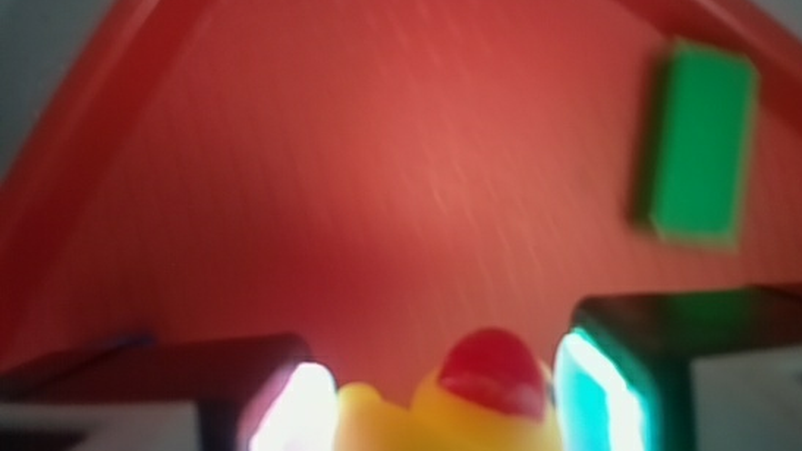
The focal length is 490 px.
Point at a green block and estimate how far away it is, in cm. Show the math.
Location: (698, 158)
Edge pixels: (686, 240), (713, 49)
Apparent size = sqrt((713 - 686)^2 + (240 - 49)^2) = 193 px
True size: about 6.0 cm
Depth = focal length * true size / apparent size = 490 * 6.0 / 193 = 15.2 cm
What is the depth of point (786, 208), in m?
0.163
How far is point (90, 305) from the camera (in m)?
0.136
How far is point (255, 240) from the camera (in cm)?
14.1
